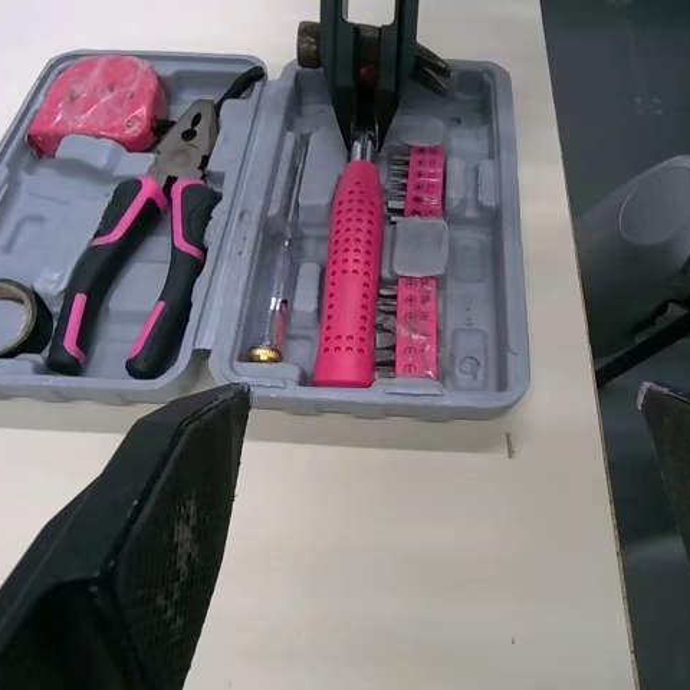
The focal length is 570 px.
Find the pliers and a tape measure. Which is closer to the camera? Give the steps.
Pliers: at (105, 255), depth ~ 23.6 cm
Tape measure: at (88, 108), depth ~ 27.5 cm
Compare the depths: 23.6 < 27.5
Closer: pliers
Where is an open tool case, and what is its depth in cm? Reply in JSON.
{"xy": [472, 344], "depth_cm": 23.2}
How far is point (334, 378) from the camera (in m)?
0.207
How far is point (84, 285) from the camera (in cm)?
22.7
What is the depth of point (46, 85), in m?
0.290
